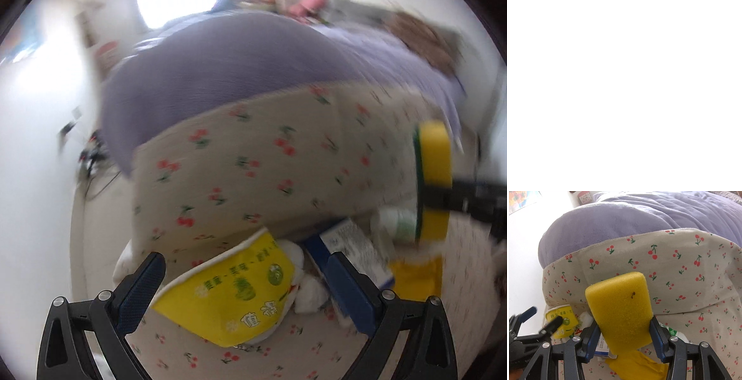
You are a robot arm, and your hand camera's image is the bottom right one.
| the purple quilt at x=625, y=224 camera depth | 6.0 inches |
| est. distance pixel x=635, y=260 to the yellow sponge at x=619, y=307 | 3.1 inches |
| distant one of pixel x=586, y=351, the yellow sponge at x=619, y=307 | the yellow sponge at x=619, y=307 |
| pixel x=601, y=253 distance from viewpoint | 5.7 inches |
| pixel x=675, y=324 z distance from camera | 7.4 inches |
